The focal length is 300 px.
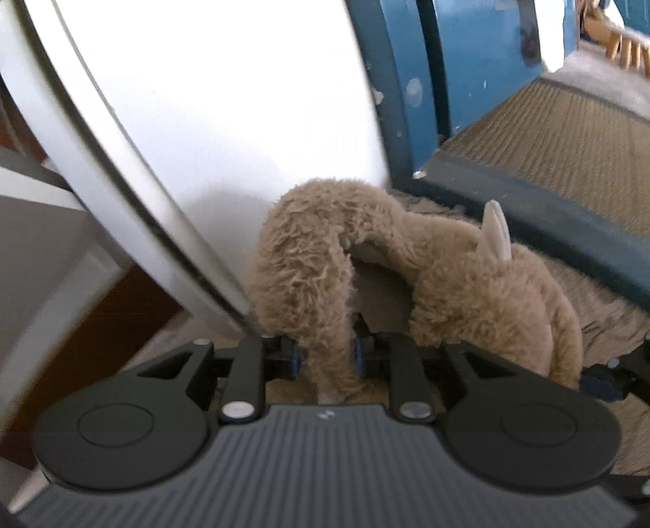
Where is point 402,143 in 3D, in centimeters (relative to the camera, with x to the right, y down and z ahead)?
(7.9, -11.1, 29.5)

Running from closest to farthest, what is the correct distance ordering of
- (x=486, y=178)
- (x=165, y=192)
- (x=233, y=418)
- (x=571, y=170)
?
(x=233, y=418), (x=165, y=192), (x=486, y=178), (x=571, y=170)

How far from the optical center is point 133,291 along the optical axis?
0.893ft

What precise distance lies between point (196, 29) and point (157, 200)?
0.122m

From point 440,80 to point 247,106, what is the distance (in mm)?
242

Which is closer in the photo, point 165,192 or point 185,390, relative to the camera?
point 185,390

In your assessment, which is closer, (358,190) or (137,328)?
(358,190)

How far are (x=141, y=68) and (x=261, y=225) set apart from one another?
0.161 metres

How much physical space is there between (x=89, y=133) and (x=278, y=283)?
0.152m

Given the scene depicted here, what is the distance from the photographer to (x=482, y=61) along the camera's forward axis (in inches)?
12.68

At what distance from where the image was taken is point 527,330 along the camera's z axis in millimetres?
104

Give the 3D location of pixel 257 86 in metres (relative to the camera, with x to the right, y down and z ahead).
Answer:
(-0.051, -0.120, 0.195)

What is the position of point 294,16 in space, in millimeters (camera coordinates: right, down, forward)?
(-25, -181, 180)

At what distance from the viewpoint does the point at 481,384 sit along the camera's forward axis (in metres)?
0.065

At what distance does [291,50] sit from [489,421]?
24.9cm

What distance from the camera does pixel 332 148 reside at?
0.880 feet

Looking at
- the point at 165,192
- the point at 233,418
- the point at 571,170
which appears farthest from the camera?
the point at 571,170

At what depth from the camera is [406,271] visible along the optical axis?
0.145 metres

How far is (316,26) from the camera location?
196 mm

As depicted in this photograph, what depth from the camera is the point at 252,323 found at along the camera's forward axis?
0.276 metres

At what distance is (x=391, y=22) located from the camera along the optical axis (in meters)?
0.201

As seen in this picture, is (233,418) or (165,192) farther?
(165,192)

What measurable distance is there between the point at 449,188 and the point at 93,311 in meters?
0.399
